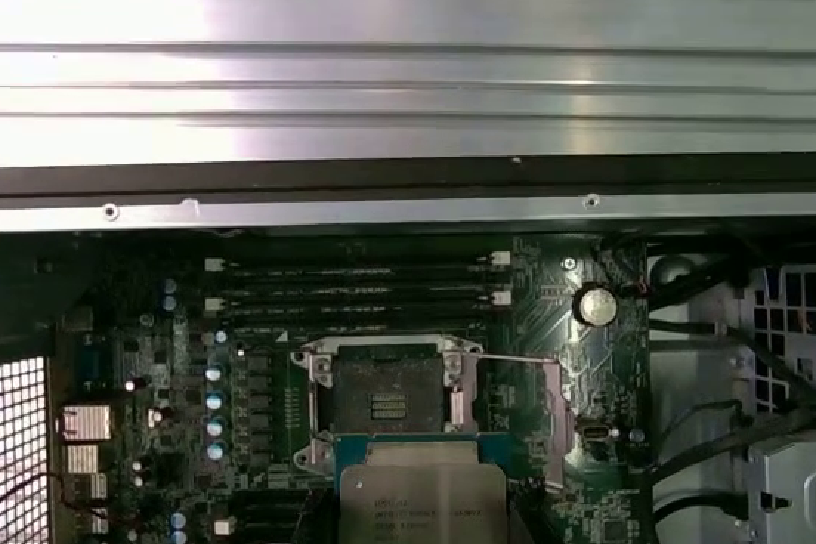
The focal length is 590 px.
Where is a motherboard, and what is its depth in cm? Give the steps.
Position in the image: (235, 352)
Opposite edges: (65, 402), (649, 402)
Span in pixels = 649 - 65 = 584 px
Actual span ~ 30.5 cm
Depth = focal length * actual span / span in pixels = 590 * 30.5 / 584 = 30.8 cm
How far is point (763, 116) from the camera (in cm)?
34.3
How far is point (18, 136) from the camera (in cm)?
33.4
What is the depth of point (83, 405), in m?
0.284
